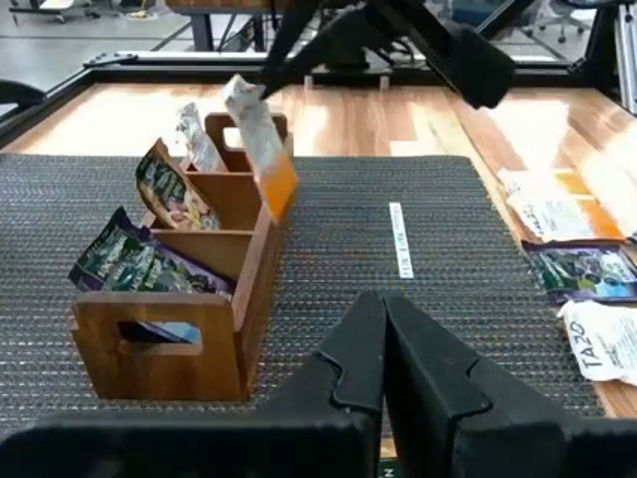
Q: What's the depth to the wooden tray at <185, 298>?
Options: 0.224 meters | 0.067 meters | 0.036 meters | 0.122 meters
A: 0.224 meters
Q: Give me the depth of the spot at pixel <438, 267>.
Options: 0.169 meters | 0.682 meters | 1.371 meters | 0.339 meters
A: 0.339 meters
Q: Depth reading at the spot at pixel <555, 333>?
Options: 0.098 meters | 0.166 meters | 0.282 meters
A: 0.282 meters
Q: How far from the camera would you say the spot at pixel <610, 140> is?
Options: 0.527 meters | 0.296 meters
A: 0.527 meters
Q: What's the range from the camera to the spot at pixel <402, 35>?
Options: 0.252 meters | 0.144 meters
A: 0.252 meters
